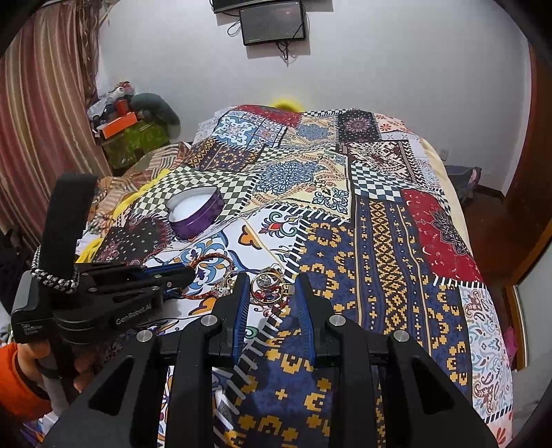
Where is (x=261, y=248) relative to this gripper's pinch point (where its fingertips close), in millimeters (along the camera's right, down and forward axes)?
(-9, -15, 92)

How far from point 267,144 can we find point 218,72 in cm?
109.4

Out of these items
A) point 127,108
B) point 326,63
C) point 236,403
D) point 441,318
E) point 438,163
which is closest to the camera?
point 236,403

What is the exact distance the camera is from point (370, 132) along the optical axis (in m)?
0.58

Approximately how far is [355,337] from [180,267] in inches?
6.85

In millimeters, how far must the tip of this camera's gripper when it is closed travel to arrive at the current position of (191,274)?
102

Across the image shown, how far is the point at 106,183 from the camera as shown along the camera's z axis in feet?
2.74

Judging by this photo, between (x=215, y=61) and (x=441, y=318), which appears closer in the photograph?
(x=441, y=318)

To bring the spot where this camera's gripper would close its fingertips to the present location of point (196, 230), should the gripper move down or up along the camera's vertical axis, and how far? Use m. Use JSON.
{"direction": "up", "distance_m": 0.034}

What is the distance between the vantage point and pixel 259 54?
1.04 metres

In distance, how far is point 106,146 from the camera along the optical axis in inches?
49.61

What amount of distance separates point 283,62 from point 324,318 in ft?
4.81

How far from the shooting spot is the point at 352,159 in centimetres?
42.4

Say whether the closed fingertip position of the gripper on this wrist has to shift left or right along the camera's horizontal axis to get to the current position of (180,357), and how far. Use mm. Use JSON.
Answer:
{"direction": "left", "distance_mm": 30}

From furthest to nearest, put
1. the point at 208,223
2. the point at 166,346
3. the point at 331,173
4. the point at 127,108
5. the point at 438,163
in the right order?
the point at 127,108, the point at 438,163, the point at 331,173, the point at 208,223, the point at 166,346

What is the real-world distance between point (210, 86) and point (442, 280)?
166.4 cm

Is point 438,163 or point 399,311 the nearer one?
point 399,311

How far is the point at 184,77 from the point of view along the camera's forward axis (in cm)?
122.2

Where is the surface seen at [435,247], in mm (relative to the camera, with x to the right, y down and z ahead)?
(207, 25, 205)

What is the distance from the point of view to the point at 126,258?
0.888ft

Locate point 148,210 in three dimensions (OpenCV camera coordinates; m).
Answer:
(-0.245, -0.035, 0.384)

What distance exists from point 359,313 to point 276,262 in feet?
0.30

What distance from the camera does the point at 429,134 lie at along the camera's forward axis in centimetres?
106.8

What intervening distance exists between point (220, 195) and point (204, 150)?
0.25m

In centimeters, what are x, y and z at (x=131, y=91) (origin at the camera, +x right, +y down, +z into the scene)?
(-108.7, -108.4, 116.4)

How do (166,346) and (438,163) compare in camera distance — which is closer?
(166,346)

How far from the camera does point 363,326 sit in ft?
0.43
